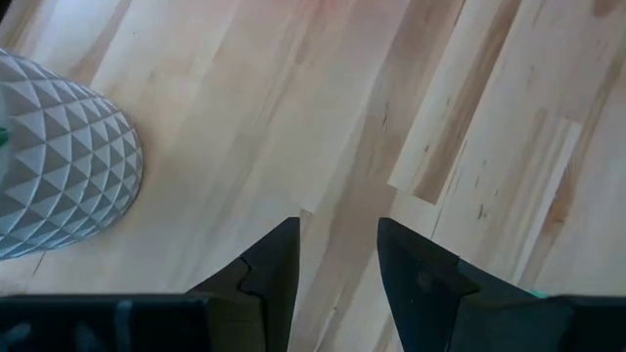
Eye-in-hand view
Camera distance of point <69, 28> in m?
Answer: About 0.275 metres.
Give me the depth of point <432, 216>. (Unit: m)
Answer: About 0.265 metres.
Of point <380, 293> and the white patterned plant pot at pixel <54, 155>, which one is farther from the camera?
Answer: Point <380, 293>.
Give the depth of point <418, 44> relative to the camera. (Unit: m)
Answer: About 0.272 metres.
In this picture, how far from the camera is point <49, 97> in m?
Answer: About 0.174 metres.
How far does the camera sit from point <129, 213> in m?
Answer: About 0.266 metres.
